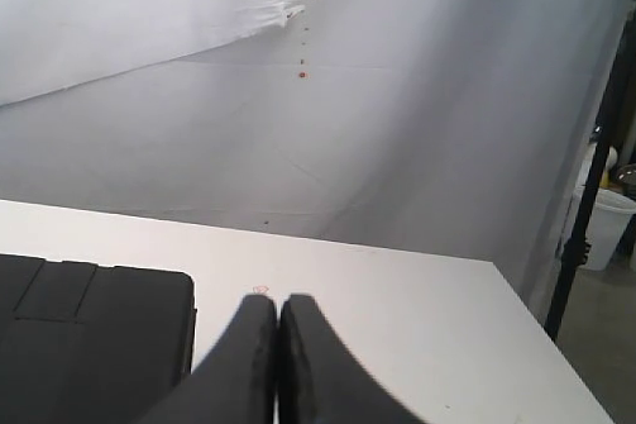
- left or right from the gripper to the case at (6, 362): Left
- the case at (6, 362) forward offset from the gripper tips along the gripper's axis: 21.0 centimeters
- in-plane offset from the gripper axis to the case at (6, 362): Left: 15.2 centimeters; down: 14.3 centimeters
